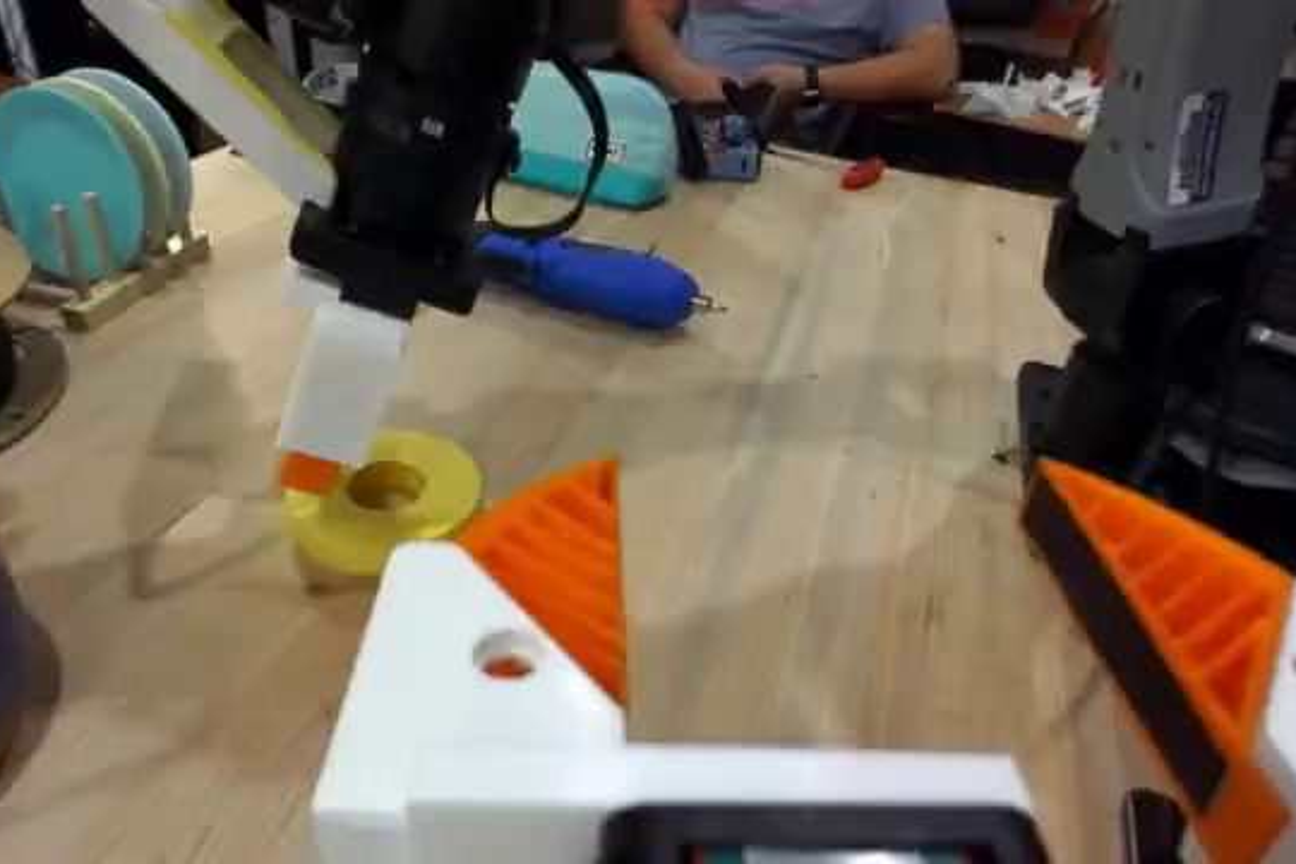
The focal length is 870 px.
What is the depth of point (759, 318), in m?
0.62
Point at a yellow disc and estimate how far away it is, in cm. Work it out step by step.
Position in the image: (399, 500)
Edge pixels: (307, 553), (465, 452)
Size in the image = √((465 - 307)² + (553 - 452)²) = 188 px
Real size ≈ 9.0 cm
Distance = focal length × real size / size in the image = 870 × 9.0 / 188 = 41.6 cm
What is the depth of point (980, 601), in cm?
40.8
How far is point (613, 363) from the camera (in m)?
0.55
